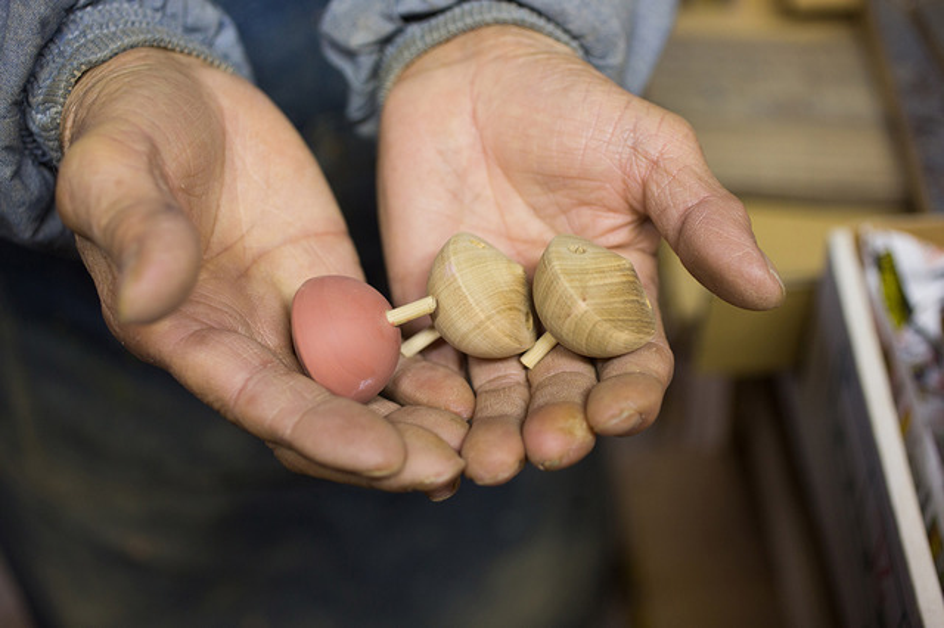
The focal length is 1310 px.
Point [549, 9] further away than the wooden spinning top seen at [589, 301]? Yes.
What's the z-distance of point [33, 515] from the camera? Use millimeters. 547 mm.
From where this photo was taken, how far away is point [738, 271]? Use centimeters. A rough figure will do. 36 cm.
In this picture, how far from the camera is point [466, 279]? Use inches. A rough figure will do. 16 in.
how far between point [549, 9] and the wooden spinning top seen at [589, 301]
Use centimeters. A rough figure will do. 12 cm.
